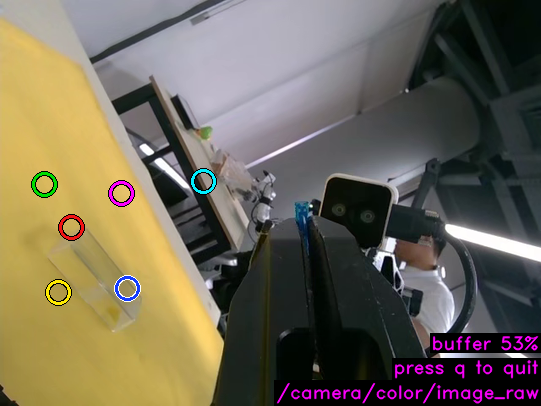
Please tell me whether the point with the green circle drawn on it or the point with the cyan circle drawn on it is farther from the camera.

The point with the cyan circle drawn on it

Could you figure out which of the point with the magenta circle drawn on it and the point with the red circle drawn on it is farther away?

The point with the magenta circle drawn on it

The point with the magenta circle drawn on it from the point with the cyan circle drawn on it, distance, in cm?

Approximately 88.5 cm

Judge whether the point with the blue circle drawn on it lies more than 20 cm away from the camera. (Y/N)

Y

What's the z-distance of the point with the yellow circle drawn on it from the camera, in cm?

Approximately 24.8 cm

